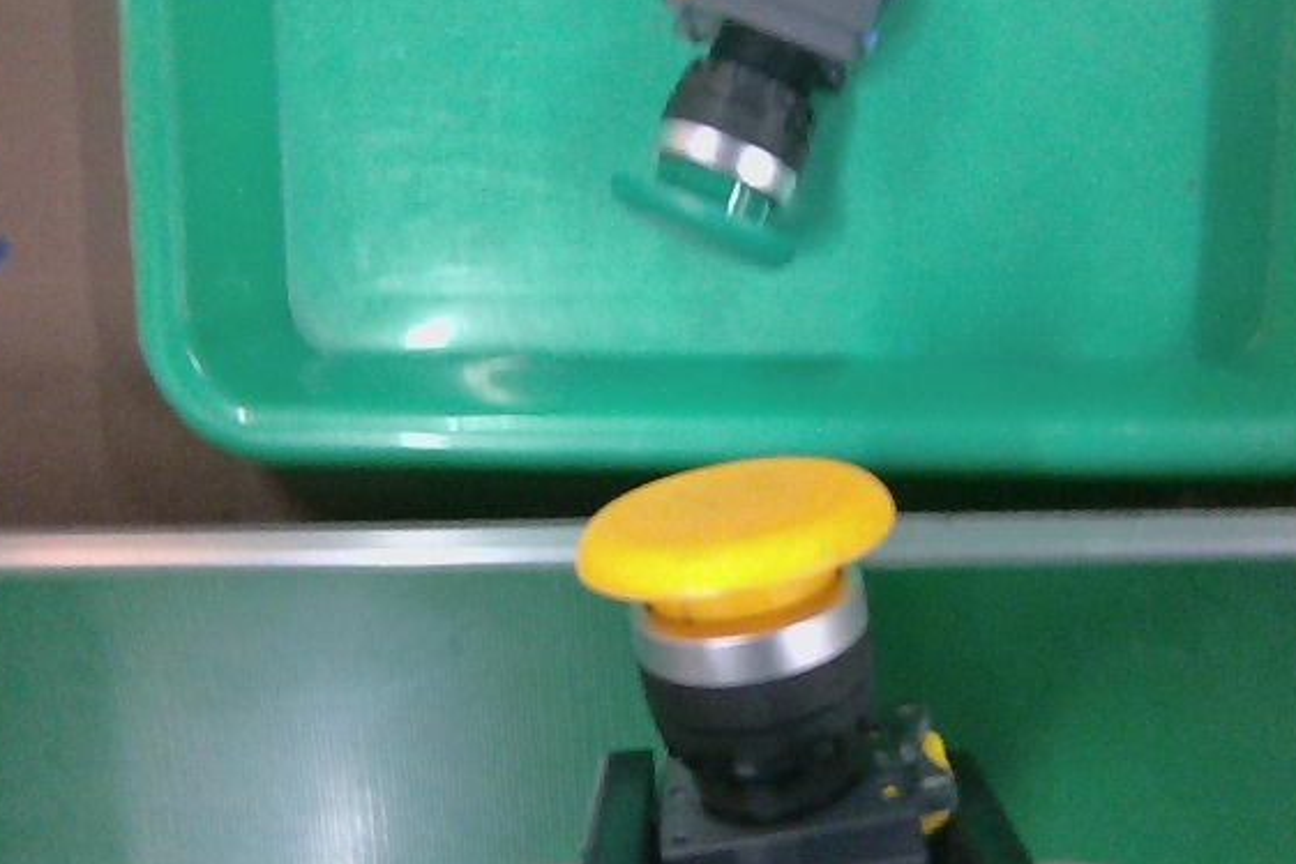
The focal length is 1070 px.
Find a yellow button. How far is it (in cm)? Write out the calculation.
Location: (720, 544)
Endpoints: (579, 559), (891, 526)
Size in pixels = √((891 − 579)² + (559 − 526)²) = 314 px
Real size ≈ 4.0 cm
Depth = focal length × real size ÷ size in pixels = 1070 × 4.0 ÷ 314 = 13.6 cm
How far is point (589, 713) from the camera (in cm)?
17.5
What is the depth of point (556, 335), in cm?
23.4
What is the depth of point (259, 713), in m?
0.179
